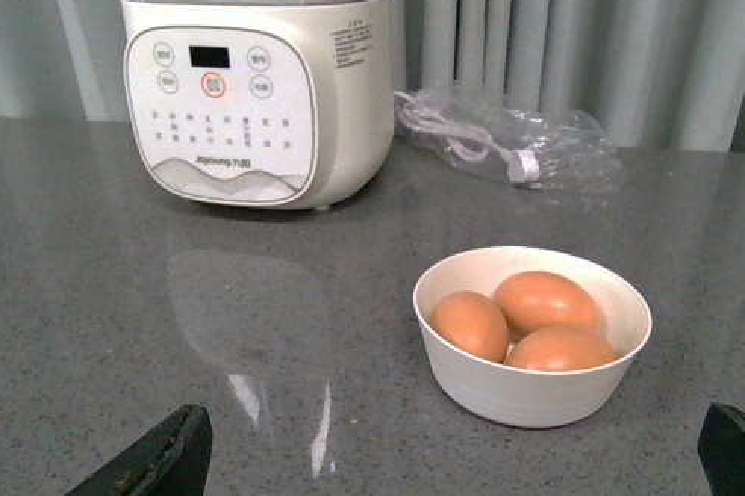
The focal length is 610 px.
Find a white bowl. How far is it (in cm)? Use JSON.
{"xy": [512, 396], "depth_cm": 27.3}
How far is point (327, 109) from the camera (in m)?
0.438
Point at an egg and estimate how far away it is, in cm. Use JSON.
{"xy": [465, 318], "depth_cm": 30.1}
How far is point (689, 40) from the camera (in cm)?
64.4
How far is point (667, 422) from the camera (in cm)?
29.7
